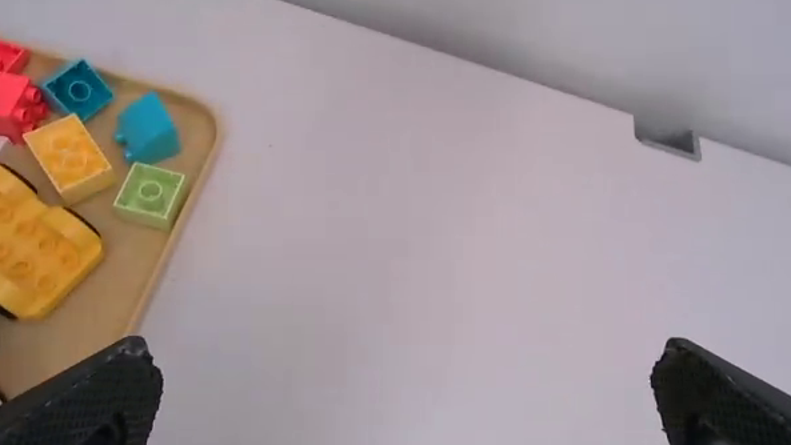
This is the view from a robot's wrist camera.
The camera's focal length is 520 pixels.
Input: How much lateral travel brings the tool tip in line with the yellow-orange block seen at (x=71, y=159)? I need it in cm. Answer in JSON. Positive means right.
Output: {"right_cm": -20.2}
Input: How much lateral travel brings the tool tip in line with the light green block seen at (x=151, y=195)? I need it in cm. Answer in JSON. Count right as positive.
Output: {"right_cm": -15.6}
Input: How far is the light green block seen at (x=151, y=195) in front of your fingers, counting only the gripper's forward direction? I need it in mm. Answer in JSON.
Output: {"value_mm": 216}
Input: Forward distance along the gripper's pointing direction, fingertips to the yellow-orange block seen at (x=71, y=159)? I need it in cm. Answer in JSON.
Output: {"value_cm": 21.9}
